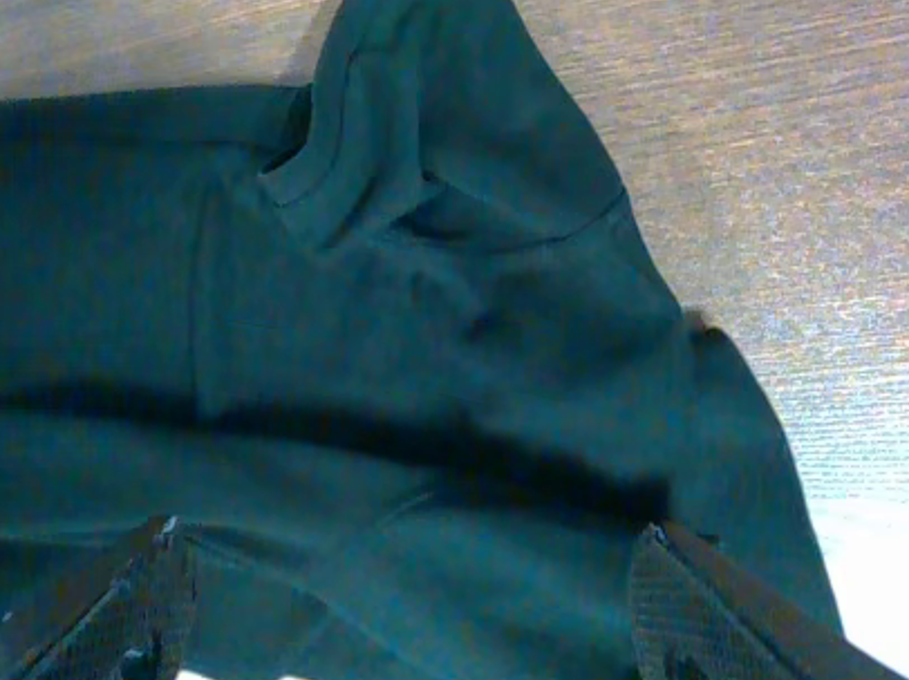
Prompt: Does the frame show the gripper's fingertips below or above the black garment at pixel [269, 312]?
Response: below

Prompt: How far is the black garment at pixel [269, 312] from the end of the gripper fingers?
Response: about 259 millimetres

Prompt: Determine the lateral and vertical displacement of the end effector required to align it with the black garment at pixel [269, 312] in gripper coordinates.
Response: left 68 millimetres, down 81 millimetres

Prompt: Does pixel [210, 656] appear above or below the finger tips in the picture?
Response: below

